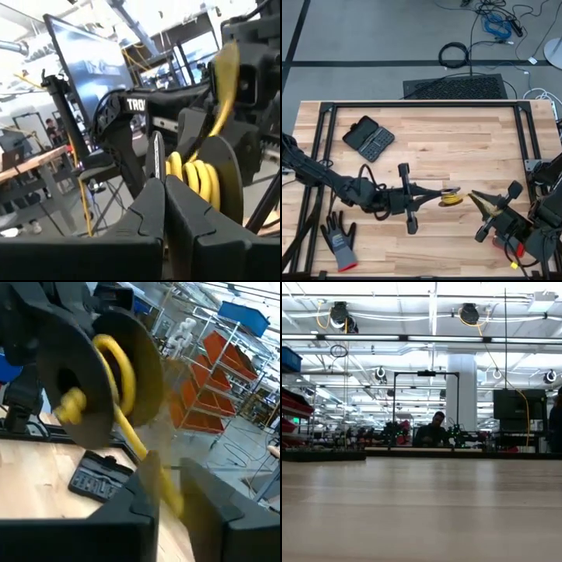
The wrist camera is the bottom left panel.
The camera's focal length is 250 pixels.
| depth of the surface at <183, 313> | 4.74 m |
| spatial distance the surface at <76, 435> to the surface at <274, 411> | 5.10 m |
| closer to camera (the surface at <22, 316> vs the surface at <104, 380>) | The surface at <104, 380> |
